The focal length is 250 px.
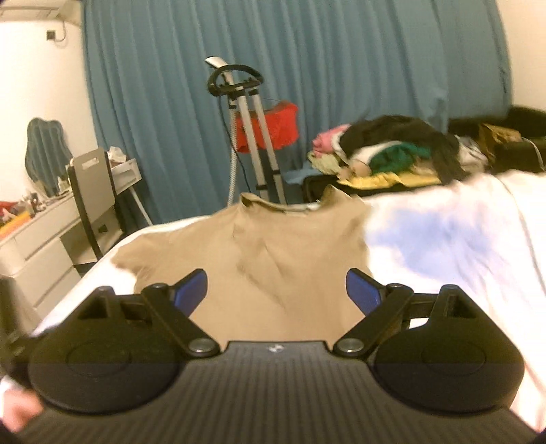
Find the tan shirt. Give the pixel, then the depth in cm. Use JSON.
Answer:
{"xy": [273, 246], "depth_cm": 41.9}

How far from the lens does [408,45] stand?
104.5 cm

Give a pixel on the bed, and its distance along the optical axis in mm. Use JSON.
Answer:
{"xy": [444, 232], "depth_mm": 362}

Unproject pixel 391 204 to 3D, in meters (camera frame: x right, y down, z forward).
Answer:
(0.226, -0.016, 0.469)

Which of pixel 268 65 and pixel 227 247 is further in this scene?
pixel 268 65

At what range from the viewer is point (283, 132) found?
1.12 meters

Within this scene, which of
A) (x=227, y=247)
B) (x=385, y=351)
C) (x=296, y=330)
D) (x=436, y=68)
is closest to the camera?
(x=385, y=351)

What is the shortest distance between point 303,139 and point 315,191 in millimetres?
476

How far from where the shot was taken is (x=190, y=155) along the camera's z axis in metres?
1.60

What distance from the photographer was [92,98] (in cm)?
148.0

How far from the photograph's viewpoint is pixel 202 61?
132.6 centimetres

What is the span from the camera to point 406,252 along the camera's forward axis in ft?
1.16

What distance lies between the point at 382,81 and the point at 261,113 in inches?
29.24

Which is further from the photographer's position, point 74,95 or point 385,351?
point 74,95

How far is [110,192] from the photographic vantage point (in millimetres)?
1254

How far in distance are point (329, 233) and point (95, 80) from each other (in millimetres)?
2113

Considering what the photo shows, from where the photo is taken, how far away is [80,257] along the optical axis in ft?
3.44

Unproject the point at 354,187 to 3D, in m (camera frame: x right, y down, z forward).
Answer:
(0.314, -0.103, 1.006)

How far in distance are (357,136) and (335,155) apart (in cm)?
21.1
